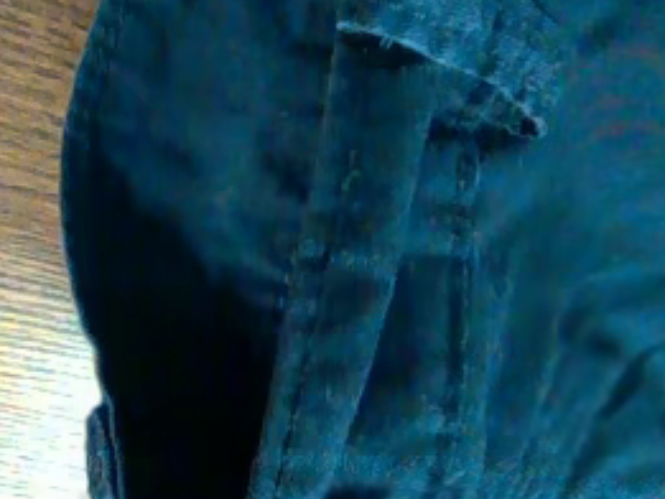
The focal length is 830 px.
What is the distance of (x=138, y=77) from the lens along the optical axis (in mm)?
116

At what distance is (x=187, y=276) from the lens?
13.2 cm

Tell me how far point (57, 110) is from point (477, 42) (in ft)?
0.213

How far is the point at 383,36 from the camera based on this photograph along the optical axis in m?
0.126

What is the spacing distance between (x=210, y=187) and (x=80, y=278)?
0.081ft

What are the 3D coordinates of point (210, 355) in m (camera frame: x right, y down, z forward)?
(-0.020, 0.017, 0.135)

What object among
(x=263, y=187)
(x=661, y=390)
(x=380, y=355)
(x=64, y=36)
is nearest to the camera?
(x=64, y=36)

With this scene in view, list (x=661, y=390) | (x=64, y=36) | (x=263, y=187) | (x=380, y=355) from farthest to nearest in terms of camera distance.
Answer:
(x=661, y=390) > (x=380, y=355) > (x=263, y=187) > (x=64, y=36)

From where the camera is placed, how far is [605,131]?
152 mm

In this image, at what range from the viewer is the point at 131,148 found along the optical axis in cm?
12.0

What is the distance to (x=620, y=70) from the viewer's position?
0.147 metres

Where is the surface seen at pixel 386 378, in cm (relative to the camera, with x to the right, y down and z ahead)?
(1.0, 2.4, 15.8)

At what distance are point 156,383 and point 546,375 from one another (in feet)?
0.285

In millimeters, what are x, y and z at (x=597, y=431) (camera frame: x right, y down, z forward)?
(59, 41, 193)

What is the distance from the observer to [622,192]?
161mm

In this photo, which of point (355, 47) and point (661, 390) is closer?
point (355, 47)

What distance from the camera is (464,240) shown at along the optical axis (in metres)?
0.153

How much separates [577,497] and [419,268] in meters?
0.083

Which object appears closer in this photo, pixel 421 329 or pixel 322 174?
pixel 322 174

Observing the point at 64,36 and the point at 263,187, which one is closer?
the point at 64,36

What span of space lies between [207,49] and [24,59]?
0.026 metres

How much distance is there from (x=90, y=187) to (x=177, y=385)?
3.6 centimetres

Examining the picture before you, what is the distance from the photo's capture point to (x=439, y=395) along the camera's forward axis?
16.6 centimetres
